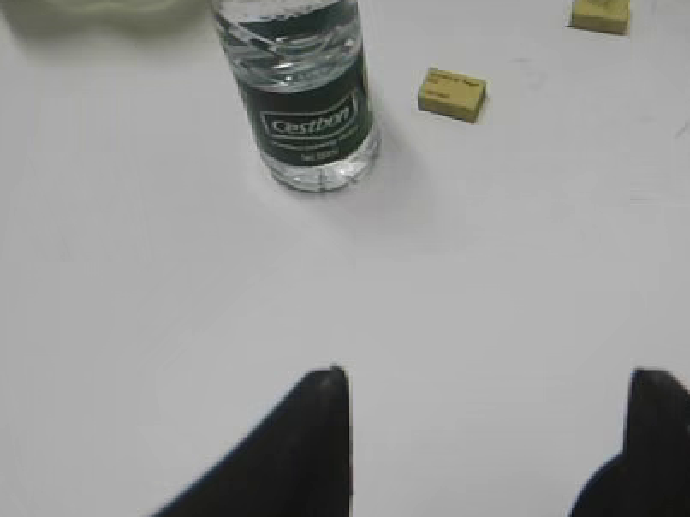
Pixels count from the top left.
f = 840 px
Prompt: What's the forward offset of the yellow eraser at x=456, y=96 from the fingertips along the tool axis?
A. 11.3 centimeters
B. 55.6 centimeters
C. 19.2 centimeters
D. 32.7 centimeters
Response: D.

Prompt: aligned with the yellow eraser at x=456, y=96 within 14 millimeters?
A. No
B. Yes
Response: A.

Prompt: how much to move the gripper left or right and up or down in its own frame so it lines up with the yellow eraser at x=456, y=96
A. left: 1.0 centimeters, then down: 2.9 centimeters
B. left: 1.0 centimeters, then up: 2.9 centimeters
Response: A.

